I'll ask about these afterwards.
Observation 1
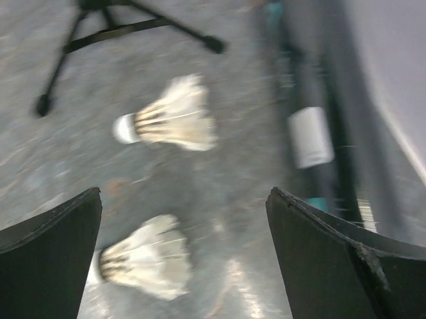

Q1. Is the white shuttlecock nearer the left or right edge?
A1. Left

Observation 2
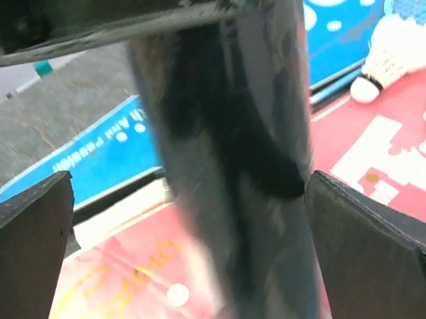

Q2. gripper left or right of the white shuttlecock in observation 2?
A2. Left

